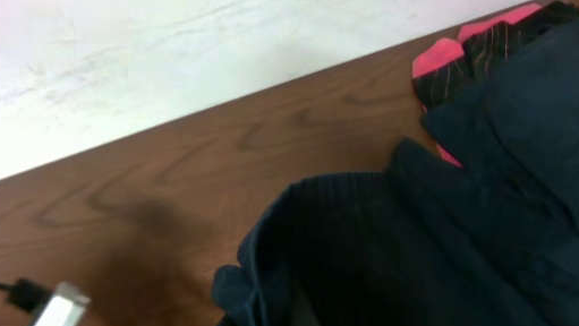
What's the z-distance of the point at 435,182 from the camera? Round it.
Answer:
About 17in from the camera.
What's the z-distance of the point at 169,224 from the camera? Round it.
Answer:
About 19in from the camera.
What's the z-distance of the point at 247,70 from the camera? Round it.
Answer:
About 22in from the camera.
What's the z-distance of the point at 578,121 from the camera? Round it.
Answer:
About 16in from the camera.
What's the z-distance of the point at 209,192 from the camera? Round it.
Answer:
About 20in from the camera.
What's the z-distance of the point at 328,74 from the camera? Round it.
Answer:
About 23in from the camera.
